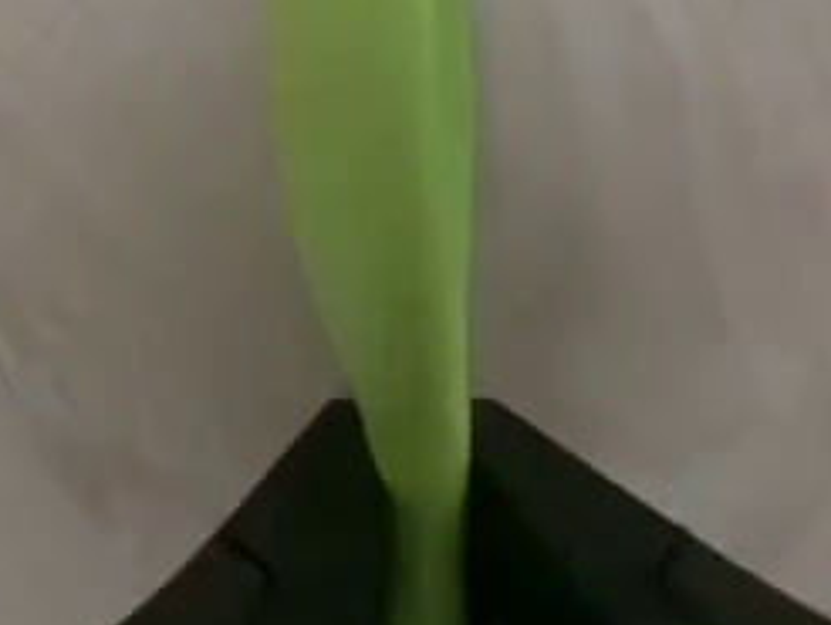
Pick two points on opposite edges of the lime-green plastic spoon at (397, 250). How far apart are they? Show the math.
True span ≈ 1.4 cm
Endpoints: (302, 253), (471, 248)
Span in the image = √((471 − 302)² + (253 − 248)²) = 169 px
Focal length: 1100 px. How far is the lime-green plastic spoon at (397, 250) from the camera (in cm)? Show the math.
Distance from the camera = focal length × true span ÷ span in the image = 1100 × 1.4 ÷ 169 = 9.1 cm
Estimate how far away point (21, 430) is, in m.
0.098
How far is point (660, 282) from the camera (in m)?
0.098
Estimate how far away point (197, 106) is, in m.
0.093
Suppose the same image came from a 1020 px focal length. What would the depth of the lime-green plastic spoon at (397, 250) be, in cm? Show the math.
Distance from the camera = focal length × true span ÷ span in the image = 1020 × 1.4 ÷ 169 = 8.4 cm
